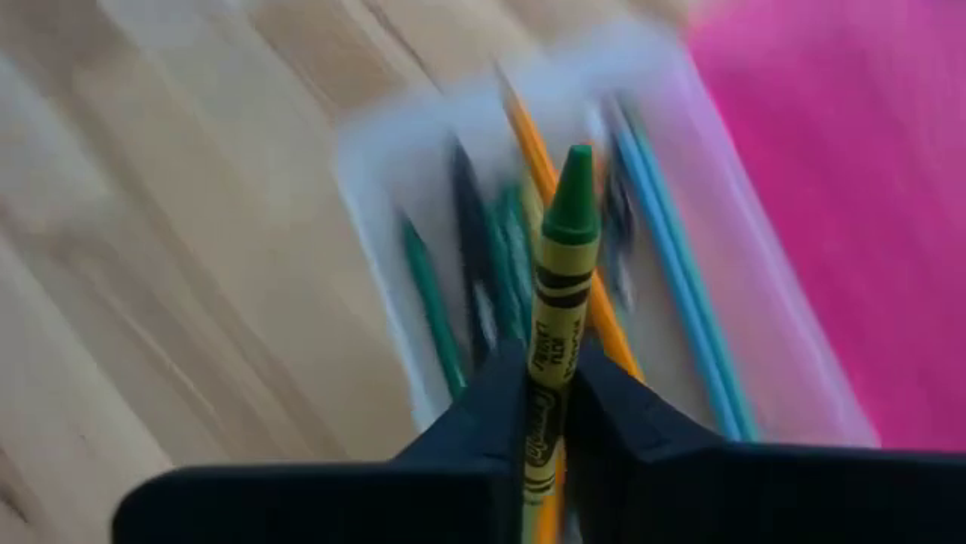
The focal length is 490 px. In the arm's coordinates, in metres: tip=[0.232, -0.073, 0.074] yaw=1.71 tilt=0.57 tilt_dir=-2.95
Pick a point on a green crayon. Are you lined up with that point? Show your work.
Green crayon: at (559, 302)
Where the gripper would land: (540, 359)
Gap right in the image ≈ 0.000 m
Gap up in the image ≈ 0.006 m
Image right, in the arm's axes = (cos(yaw), sin(yaw)) = (cos(1.71), sin(1.71)) = (-0.139, 0.990)
Image up, in the arm's axes = (-sin(yaw), cos(yaw)) = (-0.990, -0.139)
Move = gap right × image right + gap up × image up = 0.000 × (-0.139, 0.990) + 0.006 × (-0.990, -0.139) = (-0.006, -0.001) m
Goal = tip + move = (0.232, -0.073) + (-0.006, -0.001) = (0.226, -0.074) m
Distance to move = √((-0.006)² + (-0.001)²) = 0.006 m
Lined up (within 0.02 m)? 0.006 < 0.02, so yes
